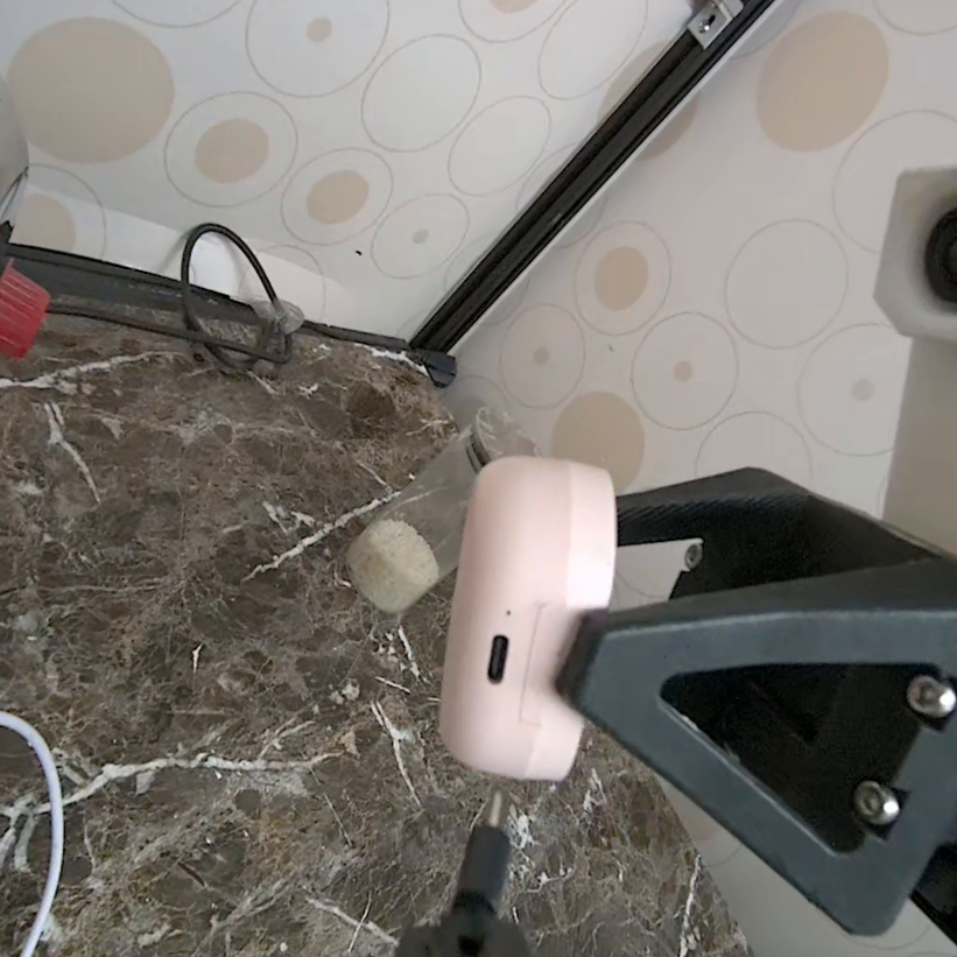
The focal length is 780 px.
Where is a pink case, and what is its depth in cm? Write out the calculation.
Location: (541, 505)
Edge pixels: (452, 605), (576, 624)
Size in pixels = sqrt((576 - 452)^2 + (624 - 605)^2) = 125 px
Actual size: about 2.3 cm
Depth = focal length * actual size / size in pixels = 780 * 2.3 / 125 = 14.4 cm
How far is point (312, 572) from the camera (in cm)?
56.1
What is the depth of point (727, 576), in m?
0.194
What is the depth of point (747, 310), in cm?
72.3
